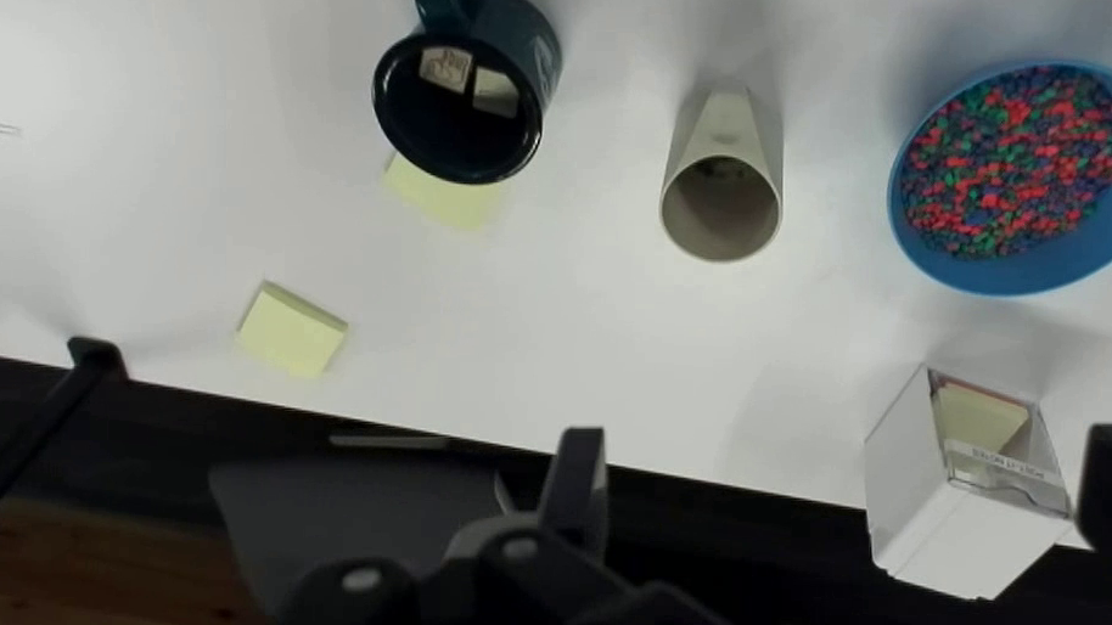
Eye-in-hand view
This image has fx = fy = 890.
To centre the blue bowl at (1071, 255) in a zoomed-in view, which direction should the image itself be dragged, left or right?
A: left B: right
=> A
Pulling the blue bowl at (1071, 255) to centre it in the picture: is the leading edge its right or left side?
A: left B: right
=> A
Would the small block at (292, 334) be right of centre in a horizontally flipped copy of this image?
A: yes B: no
=> A
